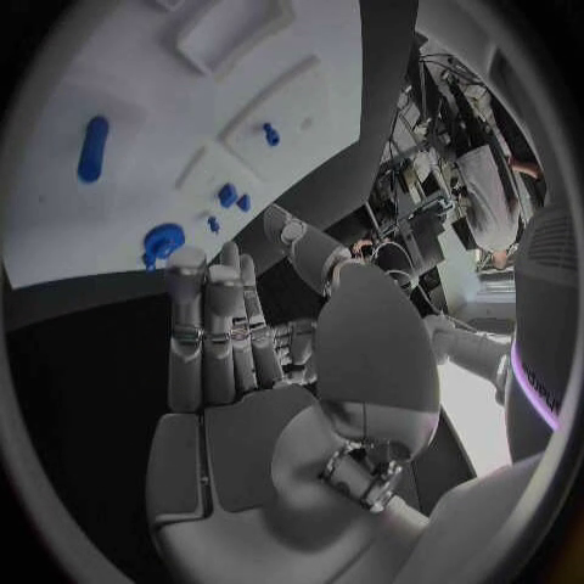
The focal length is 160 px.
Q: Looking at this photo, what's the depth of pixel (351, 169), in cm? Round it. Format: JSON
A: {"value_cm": 31}
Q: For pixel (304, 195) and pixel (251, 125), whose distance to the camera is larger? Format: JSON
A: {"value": "pixel (304, 195)"}
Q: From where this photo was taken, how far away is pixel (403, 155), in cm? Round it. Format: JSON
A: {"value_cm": 87}
